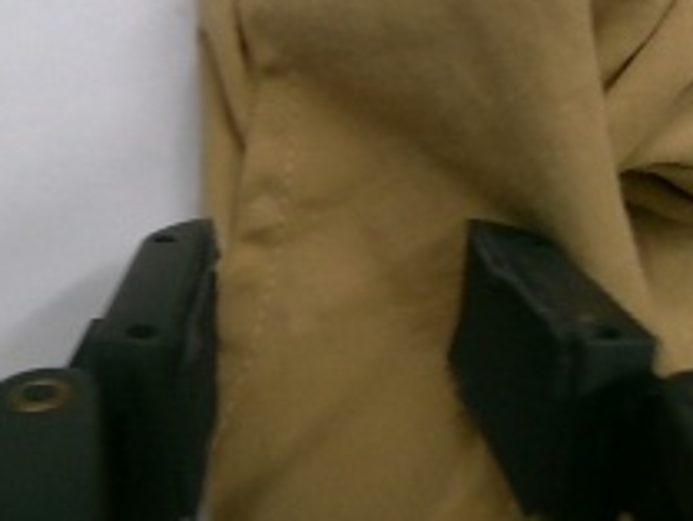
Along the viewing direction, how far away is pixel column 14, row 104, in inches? 5.2in
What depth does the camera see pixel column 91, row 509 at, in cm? 5.5cm
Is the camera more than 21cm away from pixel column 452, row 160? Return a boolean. False
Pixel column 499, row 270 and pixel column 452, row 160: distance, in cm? 2.1cm
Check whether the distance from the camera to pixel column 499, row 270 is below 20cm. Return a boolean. True
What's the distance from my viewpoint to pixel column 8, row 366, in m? 0.114m
